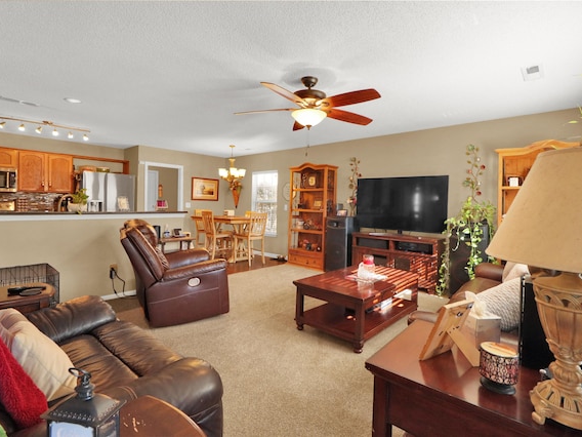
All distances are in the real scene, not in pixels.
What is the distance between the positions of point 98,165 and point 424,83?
22.7 feet

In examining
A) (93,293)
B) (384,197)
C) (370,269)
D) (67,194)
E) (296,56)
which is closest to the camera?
(296,56)

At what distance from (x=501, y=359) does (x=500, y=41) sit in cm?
233

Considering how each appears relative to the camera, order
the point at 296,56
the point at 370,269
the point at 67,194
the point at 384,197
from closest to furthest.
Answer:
1. the point at 296,56
2. the point at 370,269
3. the point at 384,197
4. the point at 67,194

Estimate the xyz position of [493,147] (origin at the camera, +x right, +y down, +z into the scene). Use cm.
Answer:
(279, -98, 405)

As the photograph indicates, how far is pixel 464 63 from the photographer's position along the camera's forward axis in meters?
2.50

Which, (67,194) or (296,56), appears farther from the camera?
(67,194)

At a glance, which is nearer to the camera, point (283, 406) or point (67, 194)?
point (283, 406)

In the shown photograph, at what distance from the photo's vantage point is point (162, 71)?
9.49 feet

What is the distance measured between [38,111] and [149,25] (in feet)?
10.5

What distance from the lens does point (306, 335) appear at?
9.36 feet

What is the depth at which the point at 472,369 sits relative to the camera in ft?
3.37

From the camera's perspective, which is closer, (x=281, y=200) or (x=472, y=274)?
(x=472, y=274)

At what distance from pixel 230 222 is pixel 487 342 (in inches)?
216

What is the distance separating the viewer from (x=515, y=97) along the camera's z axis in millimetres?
3224

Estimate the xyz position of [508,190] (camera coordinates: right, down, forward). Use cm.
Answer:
(285, -37, 384)

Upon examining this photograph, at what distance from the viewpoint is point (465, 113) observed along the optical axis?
3819 millimetres

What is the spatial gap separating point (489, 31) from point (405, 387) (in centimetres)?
237

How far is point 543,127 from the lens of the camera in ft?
12.2

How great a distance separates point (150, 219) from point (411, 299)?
367 centimetres

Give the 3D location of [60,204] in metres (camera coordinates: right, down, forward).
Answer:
(-4.67, -0.28, 6.35)

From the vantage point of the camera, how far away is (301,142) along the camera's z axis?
19.7 ft

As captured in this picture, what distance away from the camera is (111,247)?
393 cm
